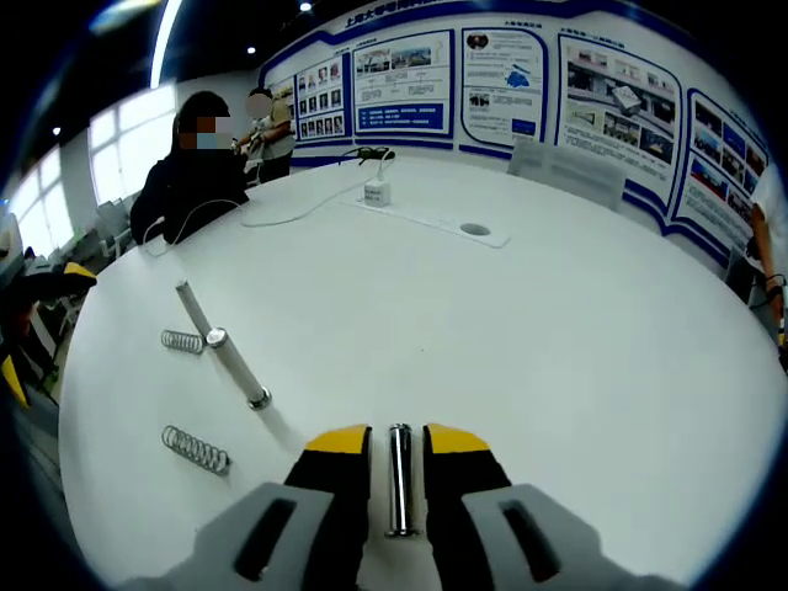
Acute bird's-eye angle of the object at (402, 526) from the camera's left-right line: 89 deg
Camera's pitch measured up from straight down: 53 deg
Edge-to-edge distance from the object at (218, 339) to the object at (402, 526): 7.5 cm
